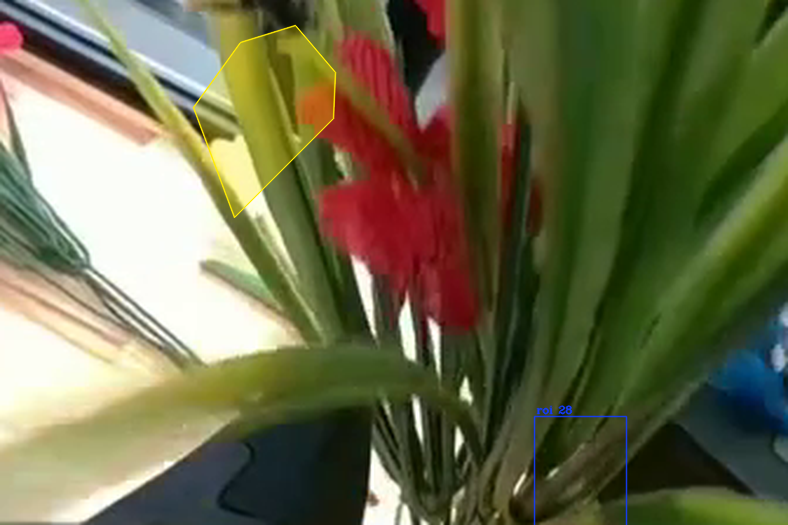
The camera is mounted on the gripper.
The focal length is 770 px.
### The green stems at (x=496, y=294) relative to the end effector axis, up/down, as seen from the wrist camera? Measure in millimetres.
20 mm up

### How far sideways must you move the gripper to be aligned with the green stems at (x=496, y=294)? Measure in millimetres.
2 mm to the left

